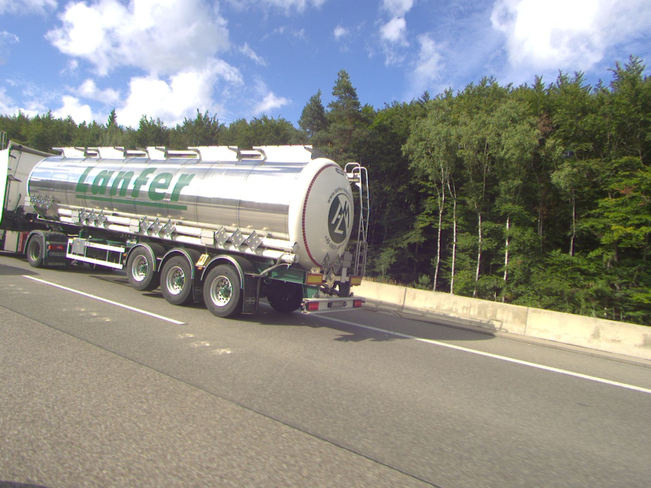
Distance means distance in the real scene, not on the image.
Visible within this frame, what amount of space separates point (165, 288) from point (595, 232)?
32881mm

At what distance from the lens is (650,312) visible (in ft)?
83.3

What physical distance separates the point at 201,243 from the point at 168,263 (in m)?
1.11

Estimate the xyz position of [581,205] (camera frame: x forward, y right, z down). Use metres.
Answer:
(29.24, 18.46, -2.65)

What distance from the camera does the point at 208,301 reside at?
8.24 meters

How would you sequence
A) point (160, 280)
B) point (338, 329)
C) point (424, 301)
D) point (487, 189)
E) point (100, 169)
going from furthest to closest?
point (487, 189) → point (424, 301) → point (100, 169) → point (160, 280) → point (338, 329)

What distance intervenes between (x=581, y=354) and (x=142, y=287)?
11322 millimetres

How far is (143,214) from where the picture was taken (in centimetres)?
984

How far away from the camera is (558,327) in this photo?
10637 millimetres

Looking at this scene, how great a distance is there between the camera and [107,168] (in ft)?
35.9

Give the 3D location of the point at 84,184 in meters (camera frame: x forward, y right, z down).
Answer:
(11.20, -6.74, -1.59)

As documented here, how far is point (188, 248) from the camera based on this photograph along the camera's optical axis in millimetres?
9413

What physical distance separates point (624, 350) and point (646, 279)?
67.1 ft

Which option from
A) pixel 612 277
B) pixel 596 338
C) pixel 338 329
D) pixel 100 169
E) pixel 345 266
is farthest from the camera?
pixel 612 277

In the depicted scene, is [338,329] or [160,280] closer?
[338,329]

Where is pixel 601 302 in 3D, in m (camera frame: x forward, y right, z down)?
(27.24, 18.63, 3.85)

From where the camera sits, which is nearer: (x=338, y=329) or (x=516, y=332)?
(x=338, y=329)

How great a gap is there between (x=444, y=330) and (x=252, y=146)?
6.61 metres

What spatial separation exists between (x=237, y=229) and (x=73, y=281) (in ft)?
16.8

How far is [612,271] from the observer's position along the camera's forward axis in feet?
87.1

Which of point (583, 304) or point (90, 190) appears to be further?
point (583, 304)

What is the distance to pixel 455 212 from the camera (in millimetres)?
34804

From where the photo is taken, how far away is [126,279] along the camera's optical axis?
1218 cm
